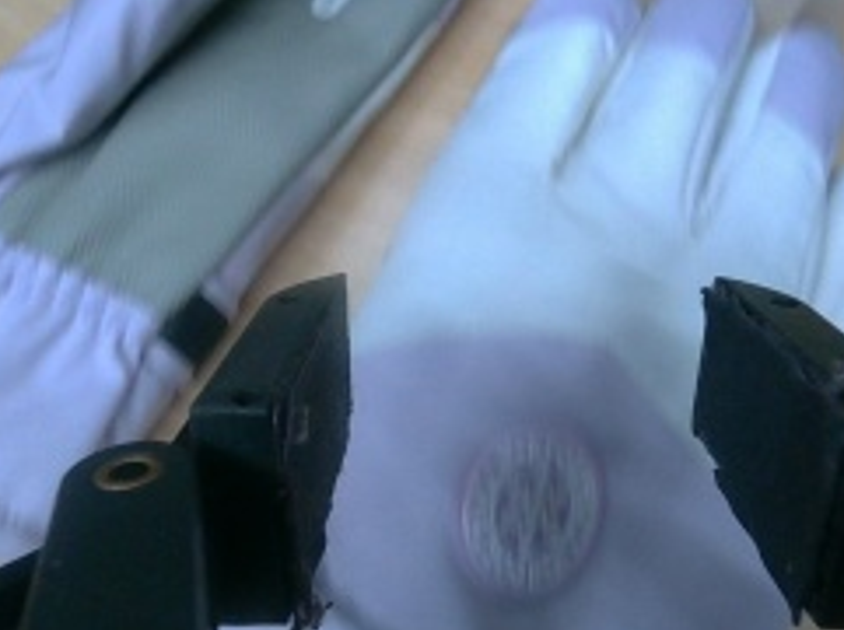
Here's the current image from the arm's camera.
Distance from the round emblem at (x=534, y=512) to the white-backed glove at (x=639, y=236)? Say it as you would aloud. Fifty-six millimetres.
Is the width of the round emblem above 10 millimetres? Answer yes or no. Yes.
